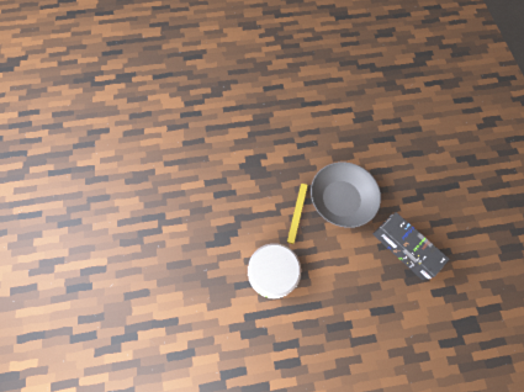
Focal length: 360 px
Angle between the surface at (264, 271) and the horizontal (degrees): 0
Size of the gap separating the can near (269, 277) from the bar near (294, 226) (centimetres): 1.4
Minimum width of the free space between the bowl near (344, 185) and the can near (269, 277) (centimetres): 7.9
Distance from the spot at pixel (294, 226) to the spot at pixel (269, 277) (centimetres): 10.7
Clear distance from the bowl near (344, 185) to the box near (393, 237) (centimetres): 2.0
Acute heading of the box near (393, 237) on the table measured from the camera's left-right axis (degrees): 46
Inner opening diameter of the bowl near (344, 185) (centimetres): 11.9
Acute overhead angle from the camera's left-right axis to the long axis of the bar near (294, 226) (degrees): 75
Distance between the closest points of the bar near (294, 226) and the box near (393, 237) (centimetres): 13.1
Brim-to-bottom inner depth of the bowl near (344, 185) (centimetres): 2.4
